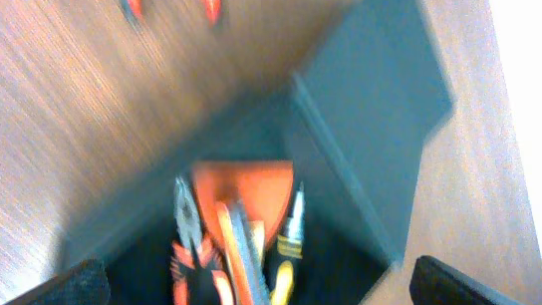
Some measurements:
How far is the spot at column 381, row 232 from where the picture was taken? (Unit: centimeters) Format: JSON

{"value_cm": 28}

Estimate how far from the lens the spot at column 137, row 11 is. (Unit: centimeters) Format: JSON

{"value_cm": 23}

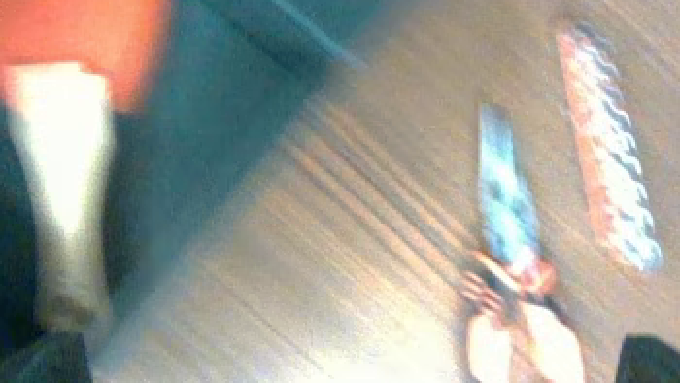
How far is the spot at column 397, row 82 from where the picture was taken? (Unit: centimeters) Format: JSON

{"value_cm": 33}

Estimate how far from the lens the spot at column 461, row 327 is. (Unit: centimeters) Format: JSON

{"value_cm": 33}

